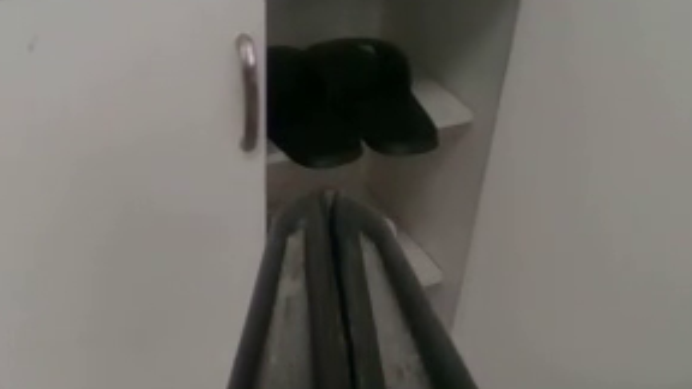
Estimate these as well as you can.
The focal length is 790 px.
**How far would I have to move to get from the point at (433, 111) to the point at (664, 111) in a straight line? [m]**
approximately 0.228 m

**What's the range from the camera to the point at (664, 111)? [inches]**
approximately 24.6 in

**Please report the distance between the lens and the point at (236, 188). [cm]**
approximately 59.9 cm

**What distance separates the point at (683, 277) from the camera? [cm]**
approximately 67.0 cm

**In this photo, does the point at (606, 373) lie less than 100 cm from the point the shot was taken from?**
yes

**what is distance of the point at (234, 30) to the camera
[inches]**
approximately 20.8 in

